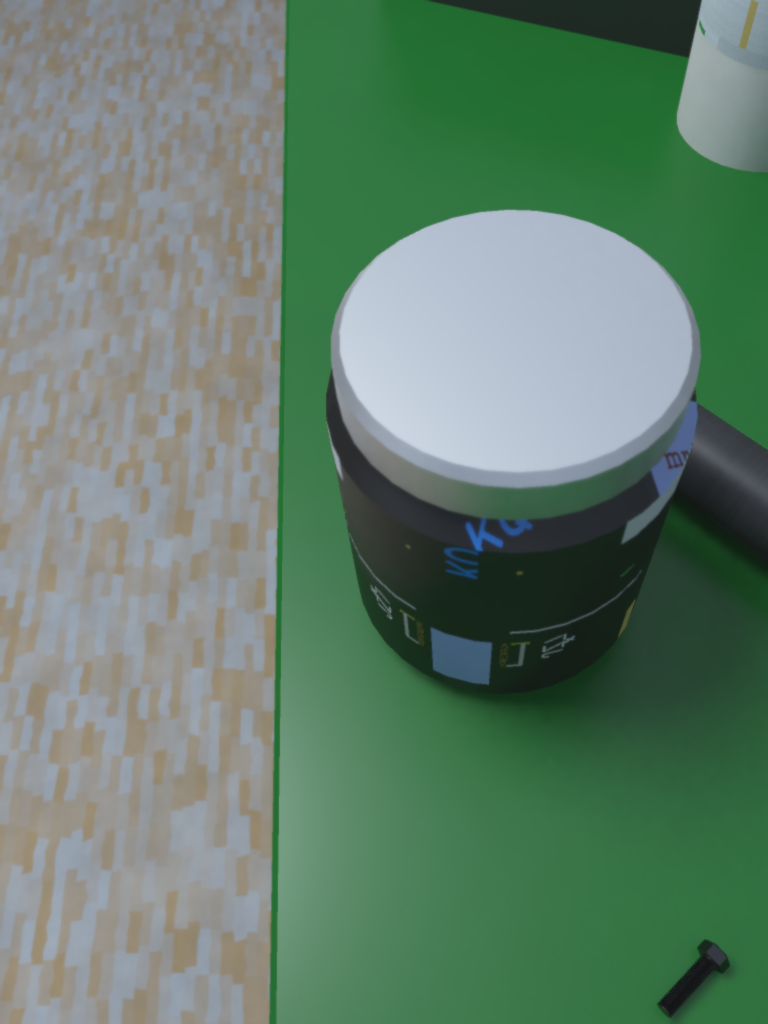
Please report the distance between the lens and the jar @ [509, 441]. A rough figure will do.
170 millimeters.
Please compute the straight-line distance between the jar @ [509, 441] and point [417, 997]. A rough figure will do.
131 millimeters.
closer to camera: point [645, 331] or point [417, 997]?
Point [645, 331].
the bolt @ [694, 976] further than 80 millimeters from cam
Yes.
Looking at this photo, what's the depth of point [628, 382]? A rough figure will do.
175 millimeters.
